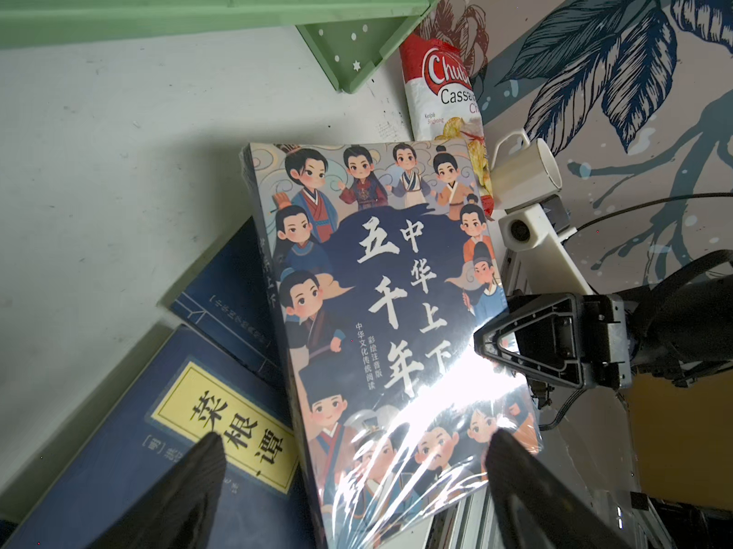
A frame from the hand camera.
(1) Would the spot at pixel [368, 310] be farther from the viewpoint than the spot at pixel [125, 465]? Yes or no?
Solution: Yes.
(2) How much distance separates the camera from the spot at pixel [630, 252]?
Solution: 63.3 cm.
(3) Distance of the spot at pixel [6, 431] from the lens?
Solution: 13.0 cm.
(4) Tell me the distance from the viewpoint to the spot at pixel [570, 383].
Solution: 23.3 cm.
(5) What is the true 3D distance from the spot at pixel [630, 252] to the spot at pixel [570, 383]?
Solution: 55.9 cm.
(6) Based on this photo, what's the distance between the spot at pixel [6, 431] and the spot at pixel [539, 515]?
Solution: 20.4 cm.
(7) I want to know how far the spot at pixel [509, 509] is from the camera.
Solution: 8.6 cm.
